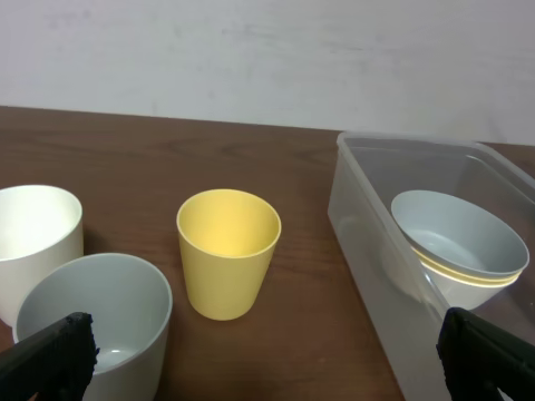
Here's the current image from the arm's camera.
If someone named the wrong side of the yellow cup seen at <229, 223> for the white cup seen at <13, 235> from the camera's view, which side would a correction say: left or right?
Left
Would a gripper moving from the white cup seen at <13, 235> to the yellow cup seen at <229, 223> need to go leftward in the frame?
No
